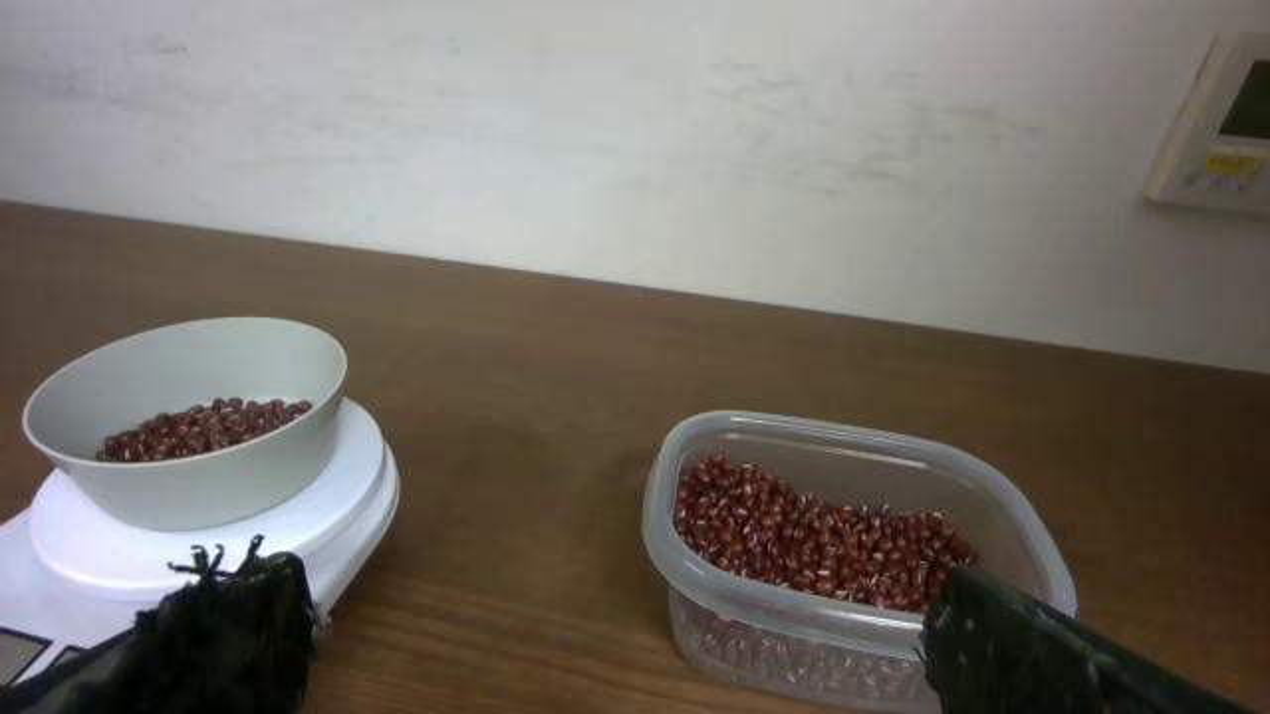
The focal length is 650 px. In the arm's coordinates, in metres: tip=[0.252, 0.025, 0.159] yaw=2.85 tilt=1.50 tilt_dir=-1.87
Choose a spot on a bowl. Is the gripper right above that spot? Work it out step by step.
Bowl: pixel (253, 357)
Spot straight below the gripper: below the image
Offset right in the image ~ -0.190 m
Offset up in the image ~ 0.226 m
Image right, in the arm's axes = (cos(yaw), sin(yaw)) = (cos(2.85), sin(2.85)) = (-0.958, 0.287)
Image up, in the arm's axes = (-sin(yaw), cos(yaw)) = (-0.287, -0.958)
Move = offset right * image right + offset up * image up = -0.190 * (-0.958, 0.287) + 0.226 * (-0.287, -0.958) = (0.117, -0.271) m
Target = tip + move = (0.252, 0.025) + (0.117, -0.271) = (0.369, -0.246) m
Length of the move = sqrt(0.117**2 + (-0.271)**2) = 0.295 m
Lined up (within 0.02 m)? 0.295 >= 0.02, so no
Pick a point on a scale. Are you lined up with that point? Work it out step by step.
Scale: pixel (86, 574)
Spot straight below the gripper: below the image
Offset right in the image ~ -0.205 m
Offset up in the image ~ 0.112 m
Image right, in the arm's axes = (cos(yaw), sin(yaw)) = (cos(2.85), sin(2.85)) = (-0.958, 0.287)
Image up, in the arm's axes = (-sin(yaw), cos(yaw)) = (-0.287, -0.958)
Move = offset right * image right + offset up * image up = -0.205 * (-0.958, 0.287) + 0.112 * (-0.287, -0.958) = (0.164, -0.166) m
Target = tip + move = (0.252, 0.025) + (0.164, -0.166) = (0.416, -0.141) m
Length of the move = sqrt(0.164**2 + (-0.166)**2) = 0.233 m
Lined up (within 0.02 m)? 0.233 >= 0.02, so no
